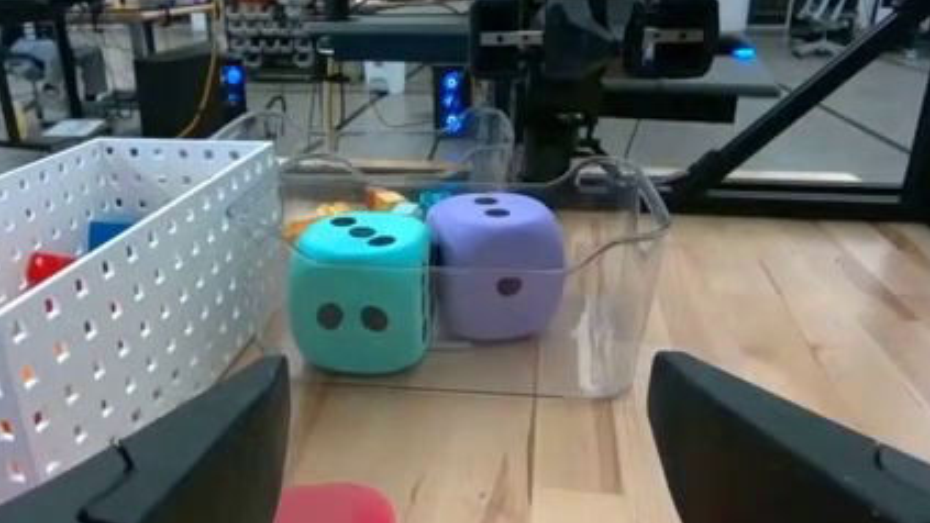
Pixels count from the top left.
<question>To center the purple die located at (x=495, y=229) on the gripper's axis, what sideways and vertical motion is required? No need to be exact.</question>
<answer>To center the purple die located at (x=495, y=229) on the tool axis, the gripper moves 4 centimeters to the right and 8 centimeters down.</answer>
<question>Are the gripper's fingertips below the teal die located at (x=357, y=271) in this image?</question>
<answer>Yep.</answer>
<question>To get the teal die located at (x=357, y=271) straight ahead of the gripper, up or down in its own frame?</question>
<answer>For pointing at the teal die located at (x=357, y=271), the required vertical shift in the gripper's own frame is down.</answer>
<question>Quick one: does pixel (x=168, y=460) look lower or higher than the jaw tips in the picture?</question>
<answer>In the picture, pixel (x=168, y=460) appears lower than the jaw tips.</answer>
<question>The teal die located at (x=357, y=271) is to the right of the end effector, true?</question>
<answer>Nope</answer>
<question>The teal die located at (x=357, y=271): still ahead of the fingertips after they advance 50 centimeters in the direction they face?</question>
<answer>Nope</answer>
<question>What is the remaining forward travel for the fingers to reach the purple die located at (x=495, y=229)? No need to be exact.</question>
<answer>Around 34 centimeters forward.</answer>
